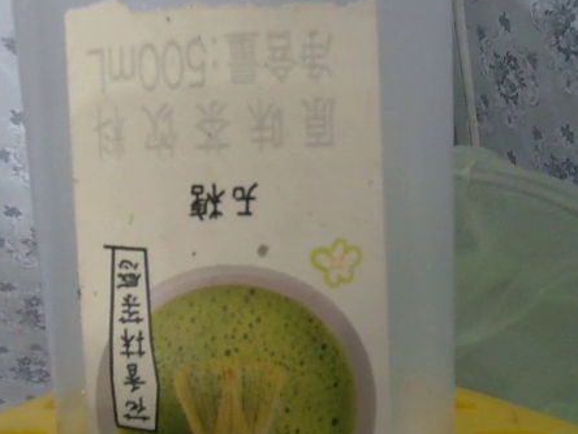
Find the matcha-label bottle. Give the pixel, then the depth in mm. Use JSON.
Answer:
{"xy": [233, 223], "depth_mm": 59}

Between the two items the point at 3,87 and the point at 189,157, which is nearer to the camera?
the point at 189,157

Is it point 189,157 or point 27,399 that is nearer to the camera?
point 189,157

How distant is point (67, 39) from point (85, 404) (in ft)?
0.145

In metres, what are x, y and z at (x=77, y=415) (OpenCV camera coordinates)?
(-0.027, 0.025, 0.062)

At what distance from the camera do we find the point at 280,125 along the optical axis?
2.31 inches

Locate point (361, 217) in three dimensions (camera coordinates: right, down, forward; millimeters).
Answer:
(8, 0, 61)

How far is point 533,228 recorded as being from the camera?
248 mm

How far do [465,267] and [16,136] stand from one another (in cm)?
32.9

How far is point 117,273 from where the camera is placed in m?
0.058

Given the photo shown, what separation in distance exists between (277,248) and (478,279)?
27.5 centimetres

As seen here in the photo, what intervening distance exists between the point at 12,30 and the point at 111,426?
0.344m

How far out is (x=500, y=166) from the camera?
0.256 metres

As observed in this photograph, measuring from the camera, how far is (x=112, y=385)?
0.197 feet

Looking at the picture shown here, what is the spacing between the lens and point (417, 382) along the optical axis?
2.60 inches

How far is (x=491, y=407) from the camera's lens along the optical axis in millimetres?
79

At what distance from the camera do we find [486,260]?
0.960ft

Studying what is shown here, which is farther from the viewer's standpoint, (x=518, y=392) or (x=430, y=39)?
(x=518, y=392)
